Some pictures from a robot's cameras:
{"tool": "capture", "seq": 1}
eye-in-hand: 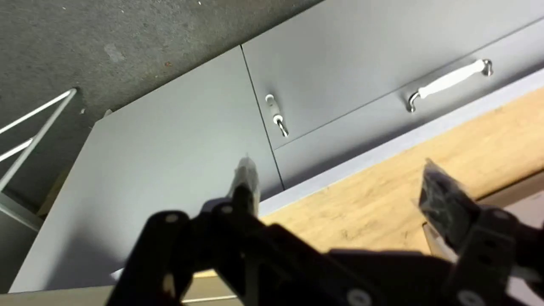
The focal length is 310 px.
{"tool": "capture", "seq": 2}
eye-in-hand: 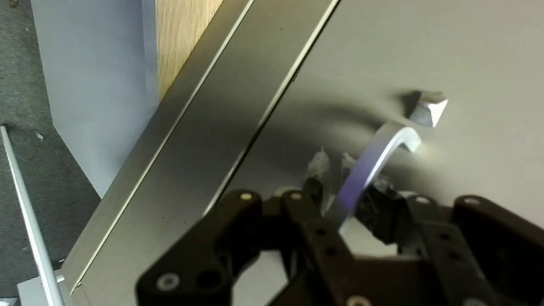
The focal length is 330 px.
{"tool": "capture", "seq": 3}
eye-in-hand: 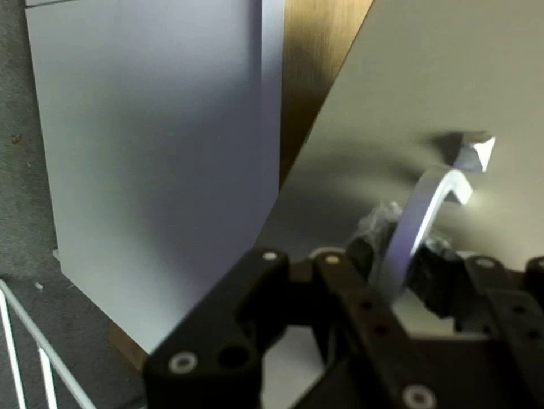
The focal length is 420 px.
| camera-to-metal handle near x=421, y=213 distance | 0.144 m. |
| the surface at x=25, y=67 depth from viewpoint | 0.955 m. |
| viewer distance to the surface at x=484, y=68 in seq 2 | 0.173 m. |
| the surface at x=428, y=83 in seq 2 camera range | 0.185 m. |
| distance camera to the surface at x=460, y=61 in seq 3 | 0.203 m. |
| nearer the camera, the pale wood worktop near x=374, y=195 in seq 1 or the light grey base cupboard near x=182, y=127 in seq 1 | The pale wood worktop. |
